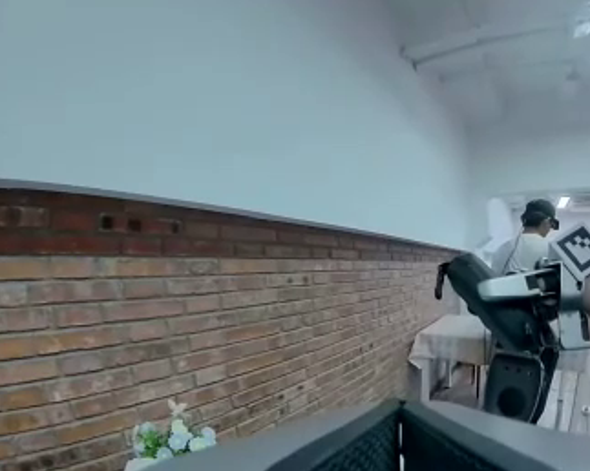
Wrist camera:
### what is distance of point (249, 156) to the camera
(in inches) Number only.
35.7

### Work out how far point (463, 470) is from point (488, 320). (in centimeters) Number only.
31.9

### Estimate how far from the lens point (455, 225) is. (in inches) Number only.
93.7

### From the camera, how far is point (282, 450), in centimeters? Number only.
7.1

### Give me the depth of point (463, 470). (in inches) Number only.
2.1

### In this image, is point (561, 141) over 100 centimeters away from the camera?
yep

